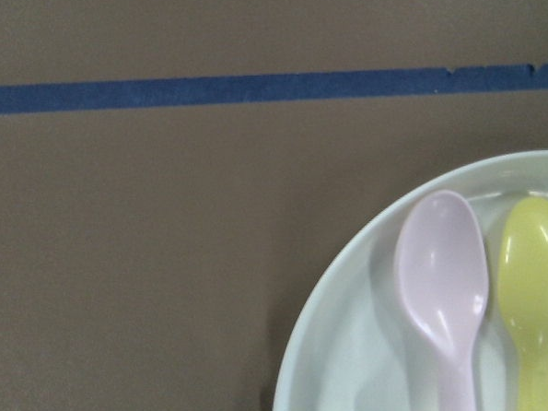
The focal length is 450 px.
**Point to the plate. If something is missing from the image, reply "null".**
x=350, y=373

